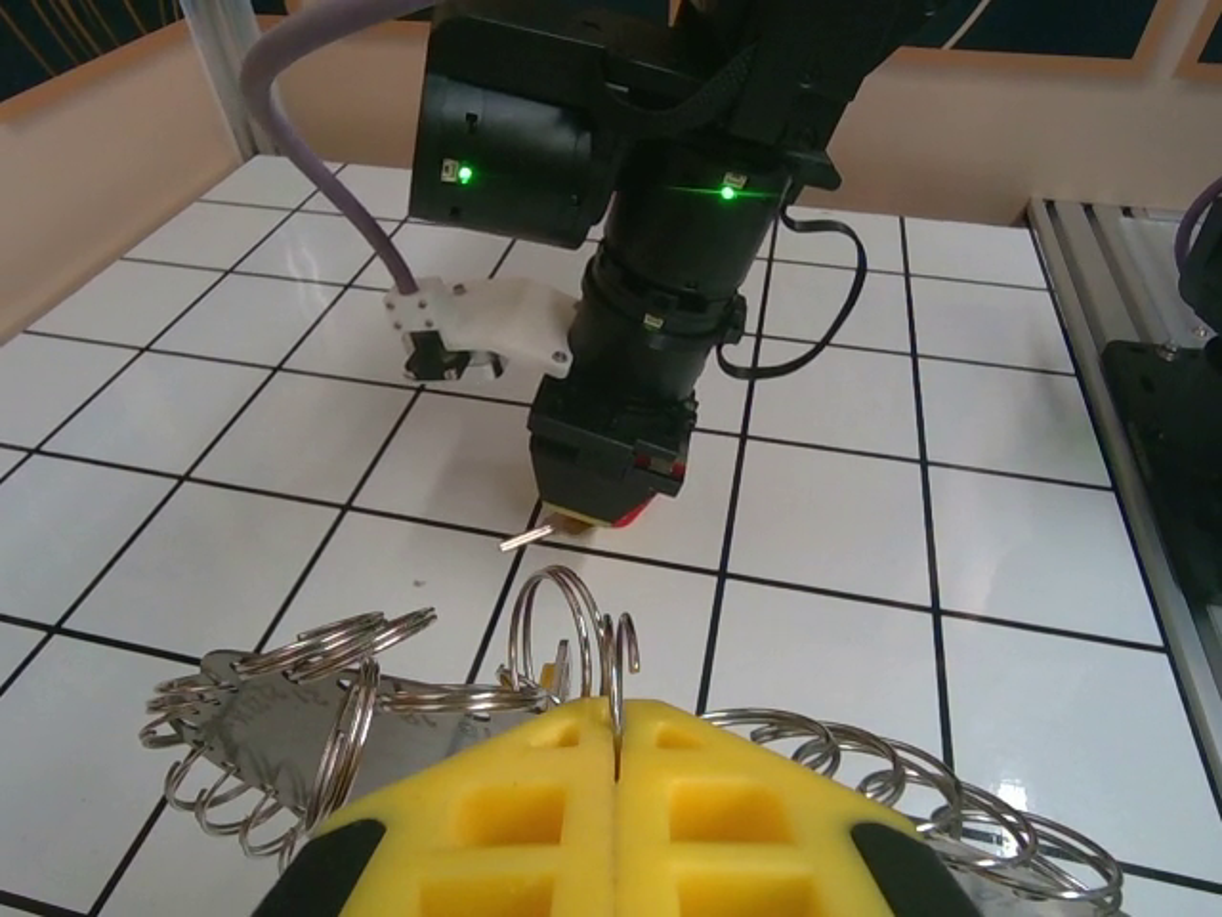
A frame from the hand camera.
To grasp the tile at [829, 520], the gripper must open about 0.095 m.
